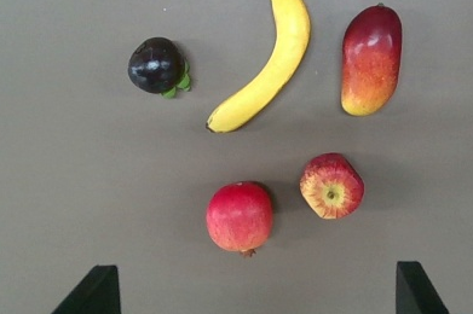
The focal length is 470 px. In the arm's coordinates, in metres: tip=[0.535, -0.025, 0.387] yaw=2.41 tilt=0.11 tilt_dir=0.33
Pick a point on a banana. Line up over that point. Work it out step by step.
Banana: pixel (244, 104)
Going straight down, the gripper lands at: (300, 87)
Offset right in the picture ≈ -0.060 m
Offset up in the picture ≈ -0.014 m
Picture right, in the arm's axes = (cos(yaw), sin(yaw)) = (cos(2.41), sin(2.41)) = (-0.744, 0.668)
Picture up, in the arm's axes = (-sin(yaw), cos(yaw)) = (-0.668, -0.744)
Move = offset right × picture right + offset up × picture up = -0.060 × (-0.744, 0.668) + (-0.014) × (-0.668, -0.744) = (0.054, -0.030) m
Goal = tip + move = (0.535, -0.025) + (0.054, -0.030) = (0.589, -0.055) m
Distance to move = √(0.054² + (-0.030)²) = 0.062 m
Lined up to begin with (within 0.02 m)? 0.062 ≥ 0.02, so no
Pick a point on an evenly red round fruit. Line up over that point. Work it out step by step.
Evenly red round fruit: pixel (240, 211)
Going straight down, the gripper lands at: (300, 87)
Offset right in the picture ≈ -0.066 m
Offset up in the picture ≈ -0.130 m
Picture right, in the arm's axes = (cos(yaw), sin(yaw)) = (cos(2.41), sin(2.41)) = (-0.744, 0.668)
Picture up, in the arm's axes = (-sin(yaw), cos(yaw)) = (-0.668, -0.744)
Move = offset right × picture right + offset up × picture up = -0.066 × (-0.744, 0.668) + (-0.130) × (-0.668, -0.744) = (0.136, 0.053) m
Goal = tip + move = (0.535, -0.025) + (0.136, 0.053) = (0.671, 0.028) m
Distance to move = √(0.136² + 0.053²) = 0.146 m
Lined up to begin with (within 0.02 m)? 0.146 ≥ 0.02, so no
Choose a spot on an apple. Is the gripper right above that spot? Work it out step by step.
Apple: pixel (330, 182)
Going straight down, the gripper lands at: (300, 87)
Offset right in the picture ≈ 0.035 m
Offset up in the picture ≈ -0.095 m
Picture right, in the arm's axes = (cos(yaw), sin(yaw)) = (cos(2.41), sin(2.41)) = (-0.744, 0.668)
Picture up, in the arm's axes = (-sin(yaw), cos(yaw)) = (-0.668, -0.744)
Move = offset right × picture right + offset up × picture up = 0.035 × (-0.744, 0.668) + (-0.095) × (-0.668, -0.744) = (0.037, 0.094) m
Goal = tip + move = (0.535, -0.025) + (0.037, 0.094) = (0.572, 0.069) m
Distance to move = √(0.037² + 0.094²) = 0.101 m
Lined up (within 0.02 m)? 0.101 ≥ 0.02, so no
